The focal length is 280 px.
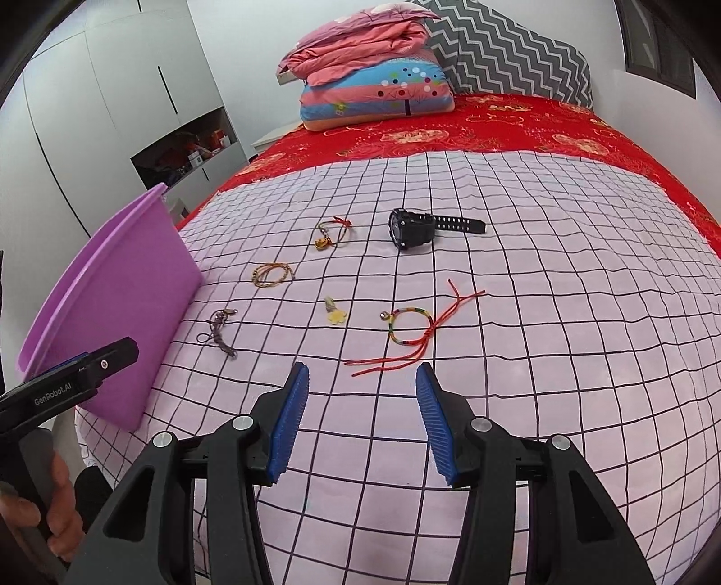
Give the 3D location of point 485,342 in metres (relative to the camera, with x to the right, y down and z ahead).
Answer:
(0.118, 0.035, 0.246)

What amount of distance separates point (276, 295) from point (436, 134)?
0.713 metres

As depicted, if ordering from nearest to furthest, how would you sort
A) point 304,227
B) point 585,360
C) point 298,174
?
point 585,360 < point 304,227 < point 298,174

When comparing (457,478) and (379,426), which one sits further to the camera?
(379,426)

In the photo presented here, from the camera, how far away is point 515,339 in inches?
9.42

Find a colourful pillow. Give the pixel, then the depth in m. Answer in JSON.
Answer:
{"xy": [373, 76], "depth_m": 0.784}

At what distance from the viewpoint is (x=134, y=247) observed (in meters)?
0.272

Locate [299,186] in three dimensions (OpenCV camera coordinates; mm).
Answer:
(-146, -282, 593)

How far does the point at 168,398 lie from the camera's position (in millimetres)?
277

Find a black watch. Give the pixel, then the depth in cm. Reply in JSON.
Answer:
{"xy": [416, 226], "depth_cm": 33.5}

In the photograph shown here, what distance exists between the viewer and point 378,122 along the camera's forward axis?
954 millimetres

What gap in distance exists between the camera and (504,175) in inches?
18.15

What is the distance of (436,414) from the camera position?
8.7 centimetres

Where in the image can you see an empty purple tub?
[117,310]

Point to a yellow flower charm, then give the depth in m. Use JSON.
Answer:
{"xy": [335, 313], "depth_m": 0.315}

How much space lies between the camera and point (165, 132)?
49.61 inches

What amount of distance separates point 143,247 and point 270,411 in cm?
35.8

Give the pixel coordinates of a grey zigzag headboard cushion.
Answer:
(509,49)

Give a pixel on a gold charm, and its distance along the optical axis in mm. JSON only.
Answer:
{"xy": [322, 244], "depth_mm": 406}

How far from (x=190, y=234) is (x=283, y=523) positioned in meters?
0.672

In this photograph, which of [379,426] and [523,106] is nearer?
[379,426]

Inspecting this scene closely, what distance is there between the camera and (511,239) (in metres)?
0.333

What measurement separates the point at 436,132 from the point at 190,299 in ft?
2.691
